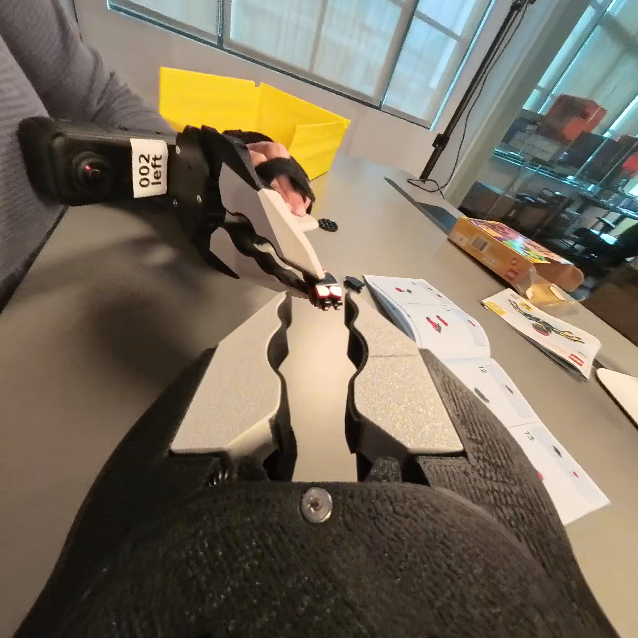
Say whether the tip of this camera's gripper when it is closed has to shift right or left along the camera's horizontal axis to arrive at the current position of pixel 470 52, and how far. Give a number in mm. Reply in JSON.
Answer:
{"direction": "right", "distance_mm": 1473}

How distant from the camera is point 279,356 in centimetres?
10.5

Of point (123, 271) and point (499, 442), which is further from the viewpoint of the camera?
point (123, 271)

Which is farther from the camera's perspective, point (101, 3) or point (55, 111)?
point (101, 3)

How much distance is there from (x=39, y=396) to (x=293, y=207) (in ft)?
0.61

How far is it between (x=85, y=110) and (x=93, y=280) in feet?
0.68

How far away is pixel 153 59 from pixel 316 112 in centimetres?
238.3

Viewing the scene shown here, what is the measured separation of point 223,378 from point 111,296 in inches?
7.09

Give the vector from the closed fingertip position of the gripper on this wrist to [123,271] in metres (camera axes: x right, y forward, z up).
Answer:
(-0.164, 0.072, 0.026)

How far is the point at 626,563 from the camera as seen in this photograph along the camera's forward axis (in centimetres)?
17.5

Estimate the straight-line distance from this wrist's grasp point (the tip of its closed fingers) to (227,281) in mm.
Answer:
135

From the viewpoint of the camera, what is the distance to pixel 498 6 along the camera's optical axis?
2.42 metres

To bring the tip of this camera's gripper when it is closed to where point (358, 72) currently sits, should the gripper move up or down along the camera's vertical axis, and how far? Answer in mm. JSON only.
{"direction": "up", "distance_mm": 2288}

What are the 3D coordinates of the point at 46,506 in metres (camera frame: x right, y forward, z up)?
(-0.119, 0.117, -0.082)

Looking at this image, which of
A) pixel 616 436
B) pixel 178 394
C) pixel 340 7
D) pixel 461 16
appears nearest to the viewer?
pixel 178 394

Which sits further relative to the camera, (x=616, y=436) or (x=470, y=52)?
(x=470, y=52)

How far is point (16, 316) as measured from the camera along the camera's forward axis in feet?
0.56

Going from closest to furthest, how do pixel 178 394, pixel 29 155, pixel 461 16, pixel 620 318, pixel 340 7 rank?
pixel 178 394, pixel 29 155, pixel 620 318, pixel 340 7, pixel 461 16

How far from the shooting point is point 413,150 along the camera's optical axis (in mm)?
3097

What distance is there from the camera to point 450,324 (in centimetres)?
28.1

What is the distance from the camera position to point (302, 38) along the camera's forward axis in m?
2.22

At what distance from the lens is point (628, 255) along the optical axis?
9.307 ft

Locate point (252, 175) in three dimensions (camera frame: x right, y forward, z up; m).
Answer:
(-0.040, 0.161, 0.086)

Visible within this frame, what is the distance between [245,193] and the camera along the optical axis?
0.17m

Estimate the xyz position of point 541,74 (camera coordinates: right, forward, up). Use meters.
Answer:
(2.133, 2.570, 2.350)

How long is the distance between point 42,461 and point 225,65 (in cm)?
293.7

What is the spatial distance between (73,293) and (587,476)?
424mm
